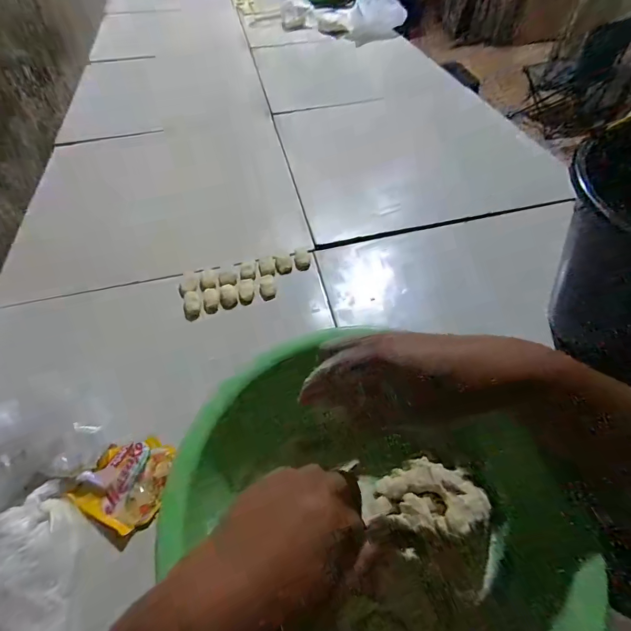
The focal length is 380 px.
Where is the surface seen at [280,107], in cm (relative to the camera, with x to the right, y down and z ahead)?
(-8.4, -49.6, 90.6)

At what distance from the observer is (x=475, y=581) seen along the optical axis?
1.017 ft

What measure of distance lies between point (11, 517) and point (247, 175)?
31.93 inches

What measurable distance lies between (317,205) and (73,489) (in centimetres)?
76.2

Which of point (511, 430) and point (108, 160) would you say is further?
point (108, 160)

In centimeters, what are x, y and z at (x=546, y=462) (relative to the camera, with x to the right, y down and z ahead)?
(19.4, 12.4, 32.0)

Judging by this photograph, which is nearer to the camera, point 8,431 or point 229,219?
point 8,431

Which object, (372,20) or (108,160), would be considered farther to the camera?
(372,20)

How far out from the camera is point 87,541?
349 mm

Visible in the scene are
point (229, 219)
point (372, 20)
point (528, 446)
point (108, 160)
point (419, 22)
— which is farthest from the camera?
point (419, 22)

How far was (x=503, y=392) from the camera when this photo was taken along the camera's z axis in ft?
1.14

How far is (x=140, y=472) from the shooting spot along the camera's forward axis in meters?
0.39

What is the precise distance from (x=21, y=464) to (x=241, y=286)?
1.030 feet

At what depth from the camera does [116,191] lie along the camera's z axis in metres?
0.87

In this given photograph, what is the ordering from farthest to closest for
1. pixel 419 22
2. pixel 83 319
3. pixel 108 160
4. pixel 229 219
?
pixel 419 22
pixel 229 219
pixel 108 160
pixel 83 319

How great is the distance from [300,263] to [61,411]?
352 millimetres

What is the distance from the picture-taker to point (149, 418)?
0.45 metres

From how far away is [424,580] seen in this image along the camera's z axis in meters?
0.31

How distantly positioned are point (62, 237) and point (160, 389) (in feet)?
1.78

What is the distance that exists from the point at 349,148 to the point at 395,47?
0.22 metres

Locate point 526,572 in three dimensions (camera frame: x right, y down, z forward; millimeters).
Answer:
(169, 206, 305)

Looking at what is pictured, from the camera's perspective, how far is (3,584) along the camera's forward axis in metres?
0.30

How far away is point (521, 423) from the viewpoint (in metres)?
0.34
